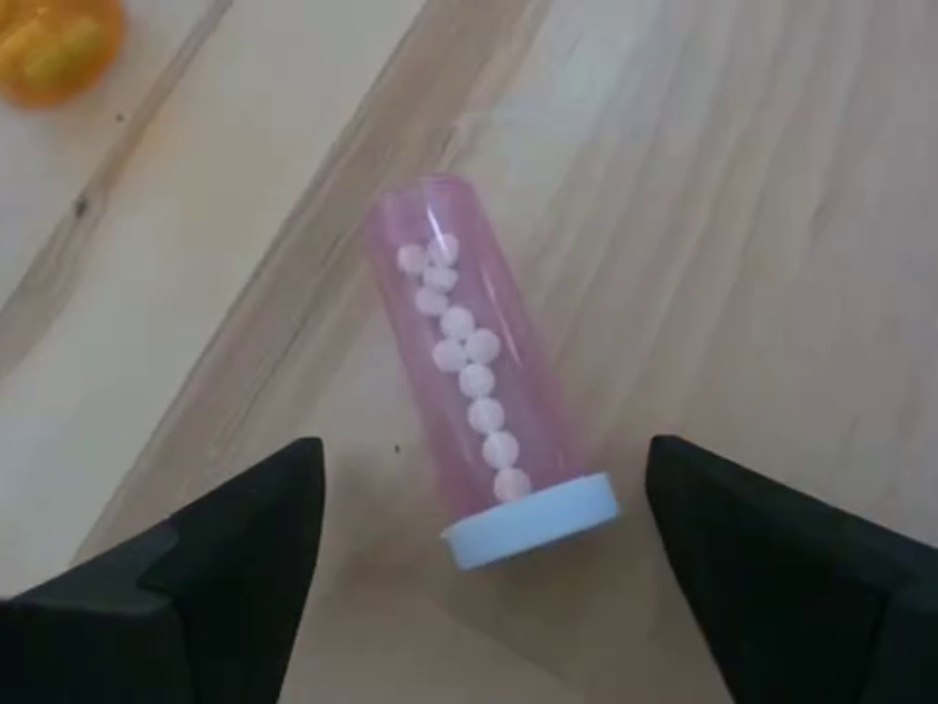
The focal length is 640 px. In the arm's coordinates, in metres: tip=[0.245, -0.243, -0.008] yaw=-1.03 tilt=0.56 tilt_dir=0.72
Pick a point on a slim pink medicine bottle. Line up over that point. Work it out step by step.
Slim pink medicine bottle: pixel (471, 372)
Spot straight below the gripper: (491, 468)
Error right in the image ≈ -0.003 m
Error up in the image ≈ 0.017 m
Image right, in the arm's axes = (cos(yaw), sin(yaw)) = (cos(-1.03), sin(-1.03)) = (0.515, -0.857)
Image up, in the arm's axes = (-sin(yaw), cos(yaw)) = (0.857, 0.515)
Move = error right × image right + error up × image up = -0.003 × (0.515, -0.857) + 0.017 × (0.857, 0.515) = (0.013, 0.011) m
New position = tip + move = (0.245, -0.243) + (0.013, 0.011) = (0.258, -0.232) m
Distance to move = √(0.013² + 0.011²) = 0.017 m
Lined up before the move (within 0.02 m)? 0.017 < 0.02, so yes
